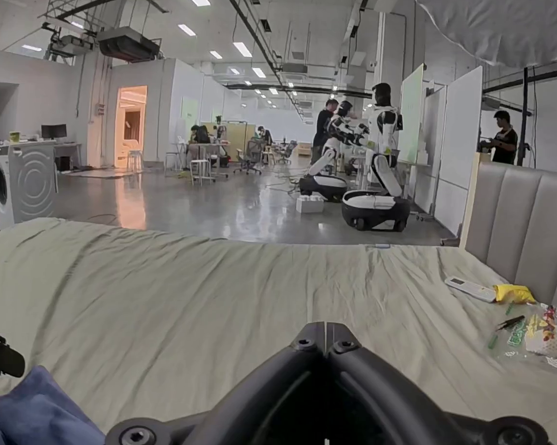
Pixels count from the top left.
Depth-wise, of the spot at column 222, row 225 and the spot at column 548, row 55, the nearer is the spot at column 548, row 55.
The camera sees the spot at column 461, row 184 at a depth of 2.3 m.
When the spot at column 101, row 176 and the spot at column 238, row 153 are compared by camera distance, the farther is the spot at column 238, row 153.
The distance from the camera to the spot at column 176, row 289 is 0.6 m.
